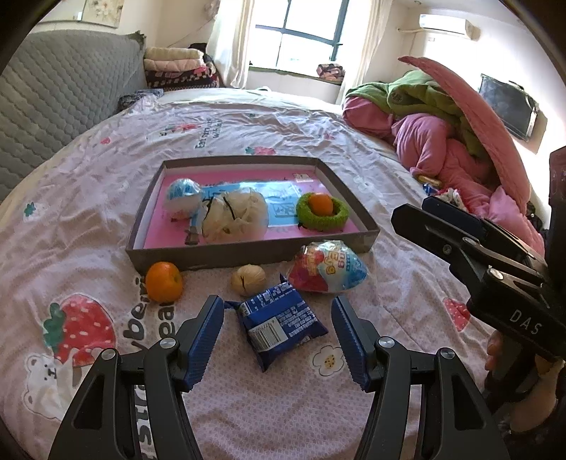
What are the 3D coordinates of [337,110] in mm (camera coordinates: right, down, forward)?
(362, -832, 1160)

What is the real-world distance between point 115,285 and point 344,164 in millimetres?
520

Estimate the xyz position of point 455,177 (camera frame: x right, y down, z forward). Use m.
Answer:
(0.525, -0.196, 0.475)

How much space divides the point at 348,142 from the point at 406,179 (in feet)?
0.742

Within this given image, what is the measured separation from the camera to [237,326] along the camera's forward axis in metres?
0.181

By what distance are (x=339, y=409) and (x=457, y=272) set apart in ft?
0.463

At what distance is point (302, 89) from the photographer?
94.45 inches

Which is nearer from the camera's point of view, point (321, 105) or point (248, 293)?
point (248, 293)

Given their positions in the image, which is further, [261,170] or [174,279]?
[261,170]

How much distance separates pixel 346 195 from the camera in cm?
33.6

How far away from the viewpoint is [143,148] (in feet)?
1.345

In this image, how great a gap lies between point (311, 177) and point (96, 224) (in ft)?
1.249

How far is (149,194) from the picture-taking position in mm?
272

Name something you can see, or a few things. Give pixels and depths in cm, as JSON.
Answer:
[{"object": "blue packet", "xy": [281, 324], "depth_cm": 16.9}]

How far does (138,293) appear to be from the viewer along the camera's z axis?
7.31 inches

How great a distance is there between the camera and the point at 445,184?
50.6 cm

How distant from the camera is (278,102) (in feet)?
3.513

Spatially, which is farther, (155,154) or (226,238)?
(155,154)
